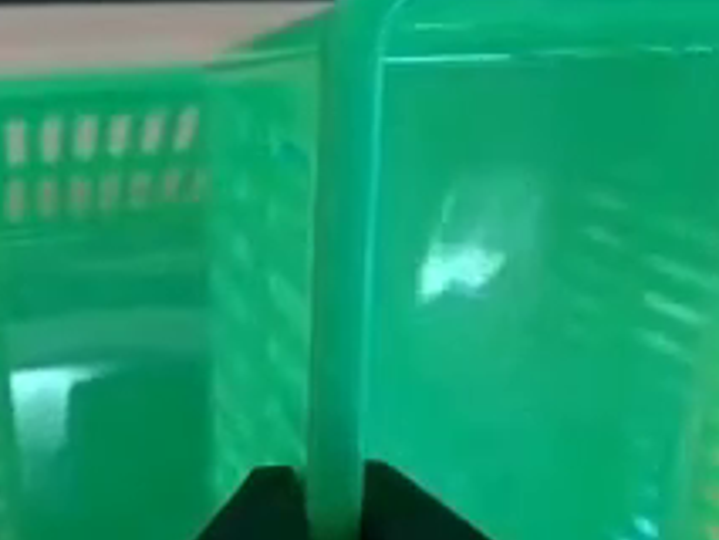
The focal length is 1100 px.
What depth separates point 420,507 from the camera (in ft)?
0.306

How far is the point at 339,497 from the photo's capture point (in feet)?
0.296

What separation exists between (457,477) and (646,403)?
33 millimetres

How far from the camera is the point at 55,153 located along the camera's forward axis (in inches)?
8.99

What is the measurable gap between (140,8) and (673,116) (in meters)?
0.154

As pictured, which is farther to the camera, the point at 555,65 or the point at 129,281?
the point at 129,281

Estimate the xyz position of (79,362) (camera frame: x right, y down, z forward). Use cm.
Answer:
(-6.2, 2.0, 23.4)

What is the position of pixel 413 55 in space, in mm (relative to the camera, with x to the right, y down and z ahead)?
(7, -30, 156)

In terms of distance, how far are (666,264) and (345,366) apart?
0.329 ft

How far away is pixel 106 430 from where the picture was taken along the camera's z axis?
9.24 inches

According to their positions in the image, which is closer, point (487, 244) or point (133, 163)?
point (487, 244)

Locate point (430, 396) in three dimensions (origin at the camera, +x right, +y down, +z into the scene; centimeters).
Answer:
(1.0, 1.9, 16.7)

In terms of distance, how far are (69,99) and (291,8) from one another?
9.0 cm

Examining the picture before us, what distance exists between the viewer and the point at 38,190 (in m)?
0.232

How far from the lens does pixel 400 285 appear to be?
6.35 inches

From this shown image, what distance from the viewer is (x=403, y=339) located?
16.3cm

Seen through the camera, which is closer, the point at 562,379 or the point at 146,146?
the point at 562,379

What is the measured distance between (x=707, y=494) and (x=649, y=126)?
0.060 metres

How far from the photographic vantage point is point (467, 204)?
0.164m

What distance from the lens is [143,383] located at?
0.239 m

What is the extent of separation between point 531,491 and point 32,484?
11.1cm
